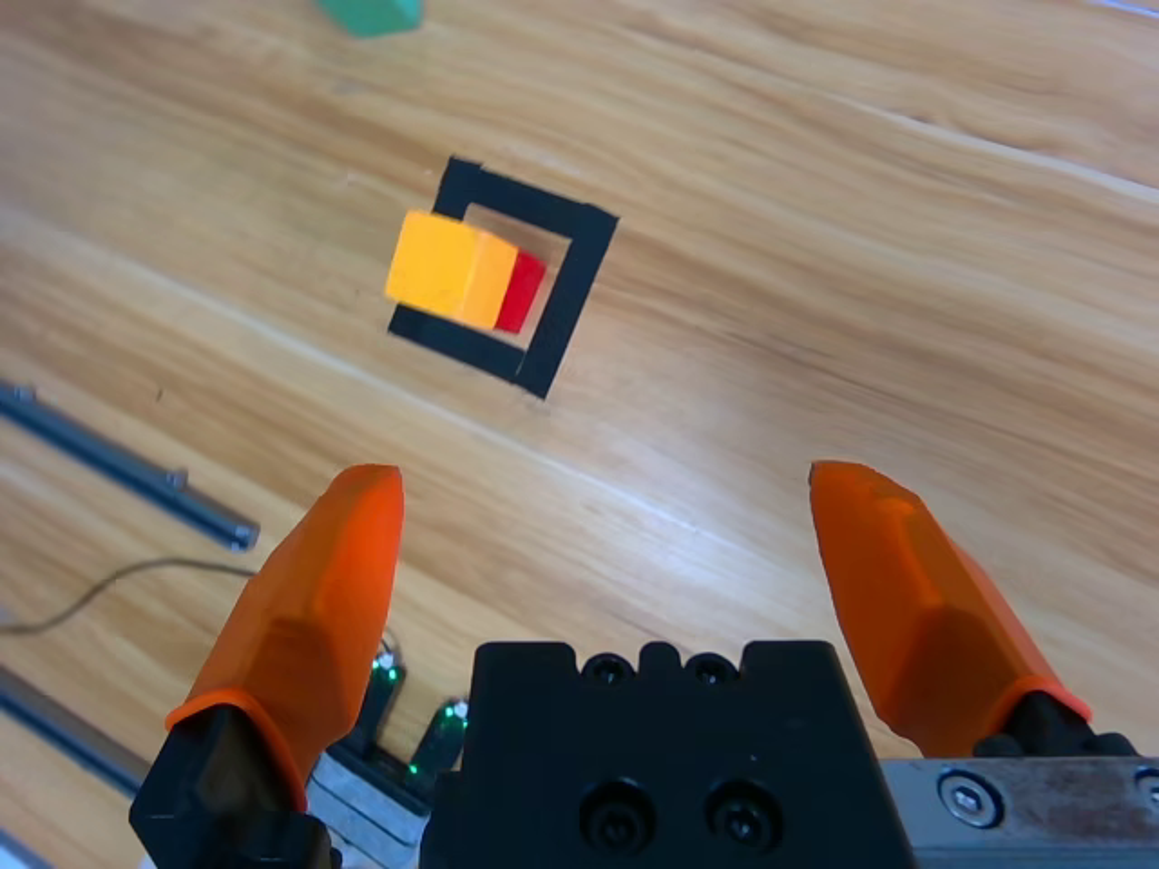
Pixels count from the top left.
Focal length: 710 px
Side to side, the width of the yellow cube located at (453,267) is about 0.052 metres.
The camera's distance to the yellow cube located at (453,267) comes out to 0.305 metres.
